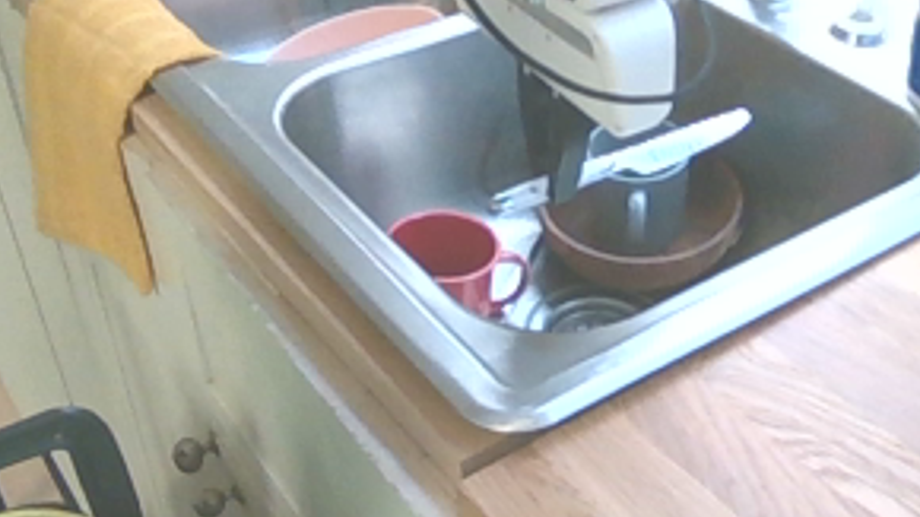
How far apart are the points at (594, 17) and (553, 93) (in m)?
0.108
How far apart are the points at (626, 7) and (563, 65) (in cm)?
6.9
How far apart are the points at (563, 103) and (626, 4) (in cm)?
11.0
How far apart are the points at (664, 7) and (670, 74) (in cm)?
3.8
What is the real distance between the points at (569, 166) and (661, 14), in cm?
15.5
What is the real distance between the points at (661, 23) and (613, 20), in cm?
2.9
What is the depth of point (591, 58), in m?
0.707
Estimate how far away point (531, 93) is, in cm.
80.5
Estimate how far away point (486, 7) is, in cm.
80.1
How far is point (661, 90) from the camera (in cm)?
70.6
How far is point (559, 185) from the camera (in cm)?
82.2
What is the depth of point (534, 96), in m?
0.802
